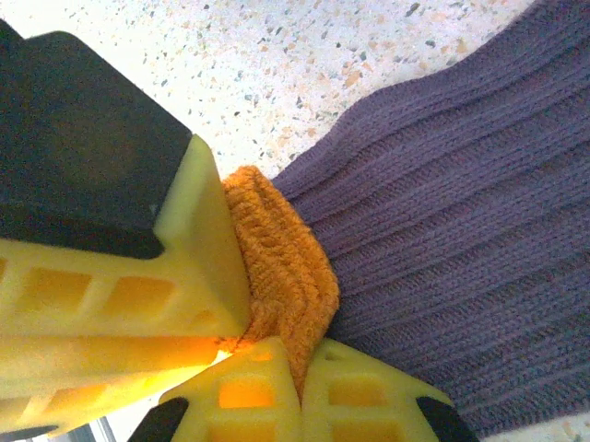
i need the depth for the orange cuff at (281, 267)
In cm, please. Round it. about 9 centimeters
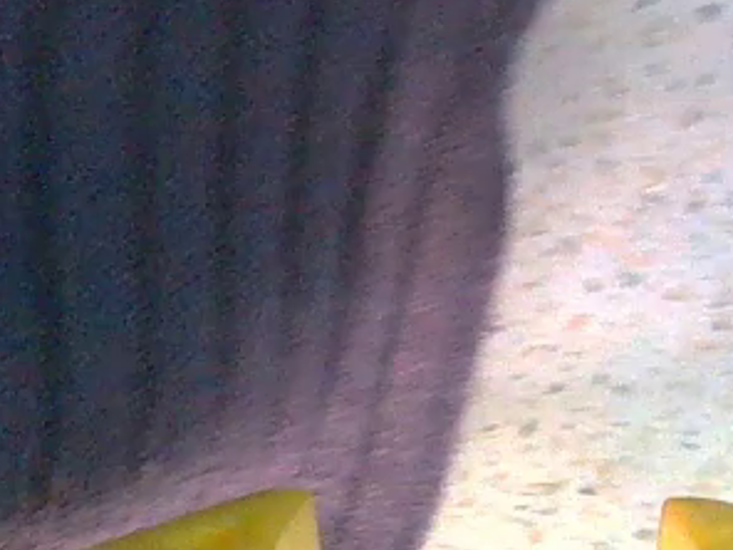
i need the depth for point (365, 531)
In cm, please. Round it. about 16 centimeters
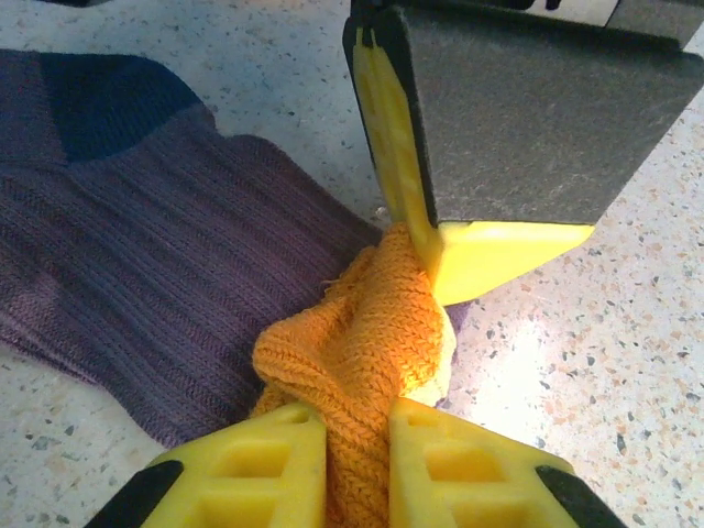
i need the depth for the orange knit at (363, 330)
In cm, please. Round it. about 9 centimeters
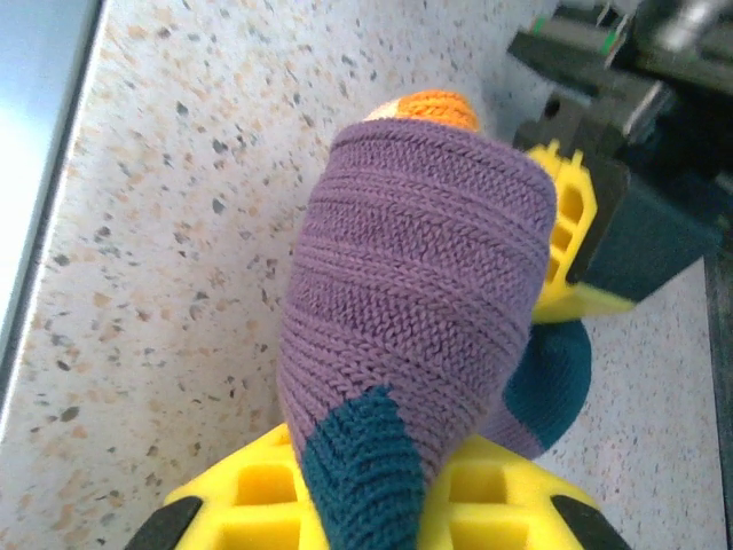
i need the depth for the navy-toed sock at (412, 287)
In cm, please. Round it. about 6 centimeters
